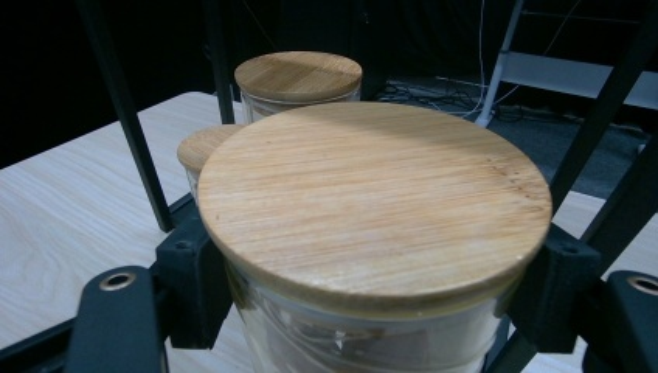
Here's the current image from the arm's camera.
(1) Estimate the real-world distance between the round bamboo lid near 373,204 and pixel 576,185.
Solution: roughly 170.6 cm
(2) What's the camera's distance to the round bamboo lid near 373,204?
Solution: roughly 6.6 cm
(3) Has pixel 576,185 got more than 80 cm of space between it and the camera?
Solution: yes
